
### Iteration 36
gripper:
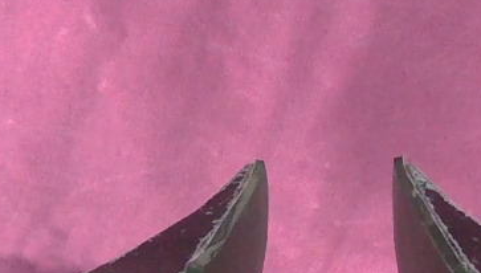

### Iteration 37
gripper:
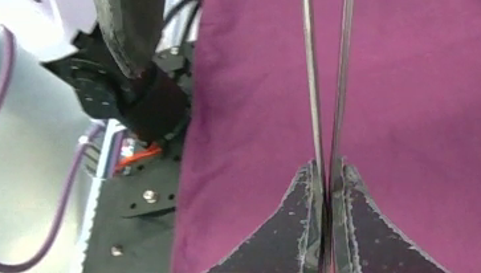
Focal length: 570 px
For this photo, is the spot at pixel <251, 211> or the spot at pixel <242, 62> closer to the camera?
the spot at pixel <251, 211>

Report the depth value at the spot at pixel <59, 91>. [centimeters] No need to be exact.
70 cm

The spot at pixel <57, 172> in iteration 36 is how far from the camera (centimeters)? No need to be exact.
19 cm

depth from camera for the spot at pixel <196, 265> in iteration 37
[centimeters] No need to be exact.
47 cm

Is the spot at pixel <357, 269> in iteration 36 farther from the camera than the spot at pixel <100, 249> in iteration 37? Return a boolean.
false

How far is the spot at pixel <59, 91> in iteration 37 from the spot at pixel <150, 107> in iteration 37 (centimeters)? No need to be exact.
22 cm

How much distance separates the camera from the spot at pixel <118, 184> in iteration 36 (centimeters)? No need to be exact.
19 cm

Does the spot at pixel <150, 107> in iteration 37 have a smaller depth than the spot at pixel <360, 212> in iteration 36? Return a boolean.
false

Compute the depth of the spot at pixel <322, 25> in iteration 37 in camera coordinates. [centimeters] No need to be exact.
55 cm

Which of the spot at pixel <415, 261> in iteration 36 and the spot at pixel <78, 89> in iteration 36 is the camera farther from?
the spot at pixel <78, 89> in iteration 36

